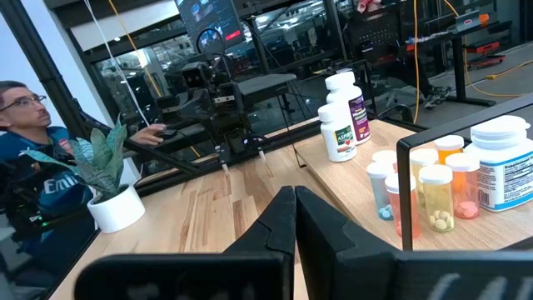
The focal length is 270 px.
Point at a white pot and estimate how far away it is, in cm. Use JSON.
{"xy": [115, 212], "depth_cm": 56.9}
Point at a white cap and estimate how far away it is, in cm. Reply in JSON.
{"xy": [435, 174], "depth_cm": 24.4}
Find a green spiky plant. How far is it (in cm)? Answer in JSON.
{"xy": [98, 167], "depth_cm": 55.5}
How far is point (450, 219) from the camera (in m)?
0.256
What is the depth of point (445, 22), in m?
2.531
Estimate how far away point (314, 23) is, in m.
3.491
